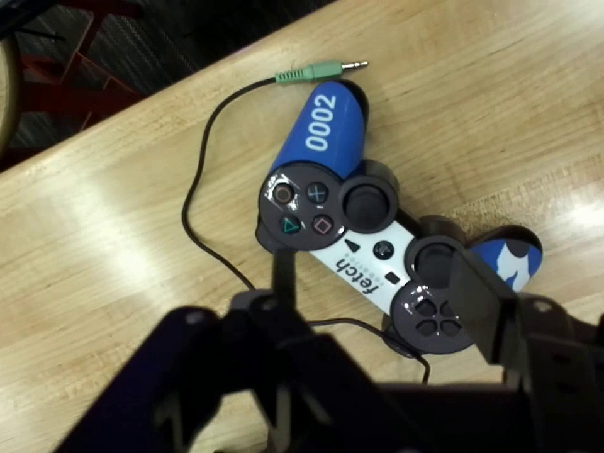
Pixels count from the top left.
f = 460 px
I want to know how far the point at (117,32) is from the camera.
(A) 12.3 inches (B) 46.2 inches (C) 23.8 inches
(B) 46.2 inches

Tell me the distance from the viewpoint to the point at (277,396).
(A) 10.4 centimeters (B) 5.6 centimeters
(A) 10.4 centimeters

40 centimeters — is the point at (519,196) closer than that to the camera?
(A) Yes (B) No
(A) Yes

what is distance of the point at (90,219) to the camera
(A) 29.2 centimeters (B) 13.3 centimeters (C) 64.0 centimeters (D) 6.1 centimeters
(A) 29.2 centimeters

